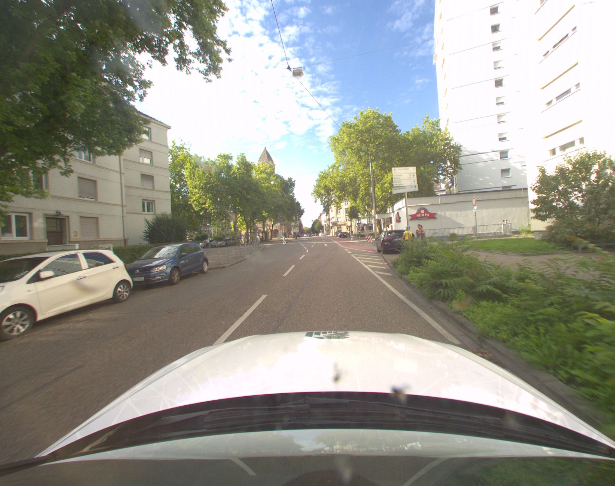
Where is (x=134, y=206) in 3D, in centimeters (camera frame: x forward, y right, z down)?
(3171, -1985, -418)

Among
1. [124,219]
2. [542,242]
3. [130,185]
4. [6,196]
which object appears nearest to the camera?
[6,196]

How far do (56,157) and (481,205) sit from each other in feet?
99.5

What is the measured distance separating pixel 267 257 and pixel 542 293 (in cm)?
1549

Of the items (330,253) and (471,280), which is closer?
(471,280)

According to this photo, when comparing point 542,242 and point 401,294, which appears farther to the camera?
point 542,242

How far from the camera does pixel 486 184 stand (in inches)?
1530

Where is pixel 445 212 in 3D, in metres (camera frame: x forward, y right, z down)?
(25.62, 13.97, -3.07)

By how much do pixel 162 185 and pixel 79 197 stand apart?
47.0ft

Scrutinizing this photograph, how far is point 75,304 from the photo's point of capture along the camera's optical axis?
612cm

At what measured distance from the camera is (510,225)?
24.5 metres

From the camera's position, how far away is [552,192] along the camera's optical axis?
1096 centimetres

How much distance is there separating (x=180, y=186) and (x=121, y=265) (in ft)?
179

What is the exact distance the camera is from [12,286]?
5064mm

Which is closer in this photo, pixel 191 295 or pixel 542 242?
pixel 191 295

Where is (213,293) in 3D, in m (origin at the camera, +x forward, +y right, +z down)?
(7.29, -2.48, 1.32)

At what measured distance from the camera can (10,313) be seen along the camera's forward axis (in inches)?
195

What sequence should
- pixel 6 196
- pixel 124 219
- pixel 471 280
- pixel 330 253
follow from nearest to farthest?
pixel 471 280 → pixel 6 196 → pixel 330 253 → pixel 124 219

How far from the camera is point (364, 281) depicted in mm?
7940

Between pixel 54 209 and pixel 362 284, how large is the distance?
22490mm

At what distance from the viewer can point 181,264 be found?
9921mm

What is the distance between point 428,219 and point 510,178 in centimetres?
2275

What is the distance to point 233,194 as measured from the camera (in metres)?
47.3
